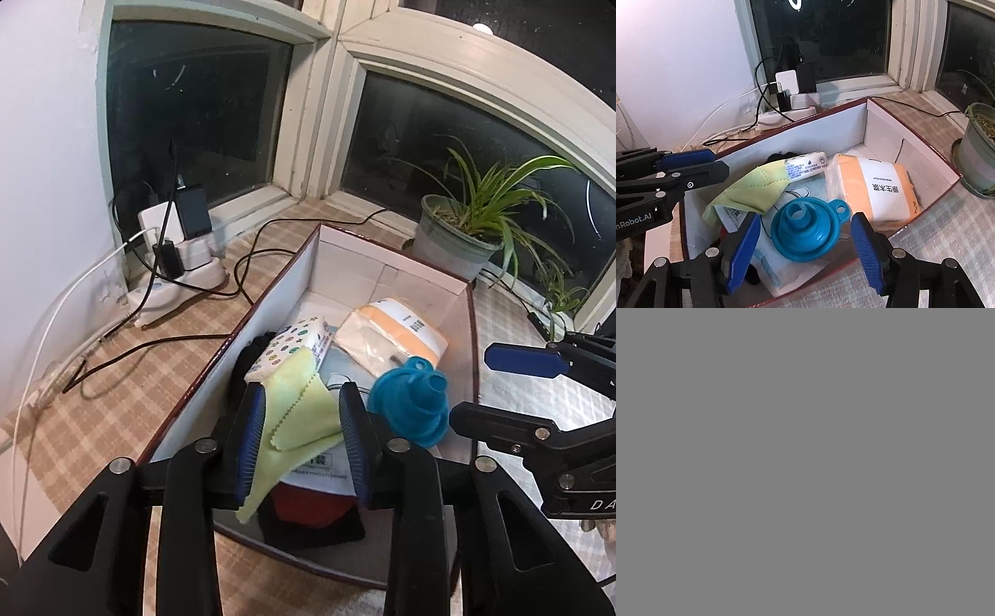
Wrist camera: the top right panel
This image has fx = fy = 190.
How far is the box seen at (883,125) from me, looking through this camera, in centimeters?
26.8 centimeters

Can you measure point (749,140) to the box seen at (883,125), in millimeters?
195 millimeters

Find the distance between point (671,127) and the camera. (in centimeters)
34.3 centimeters

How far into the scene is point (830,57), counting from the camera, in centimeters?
42.5 centimeters

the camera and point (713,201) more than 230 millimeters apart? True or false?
false

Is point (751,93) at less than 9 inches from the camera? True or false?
false

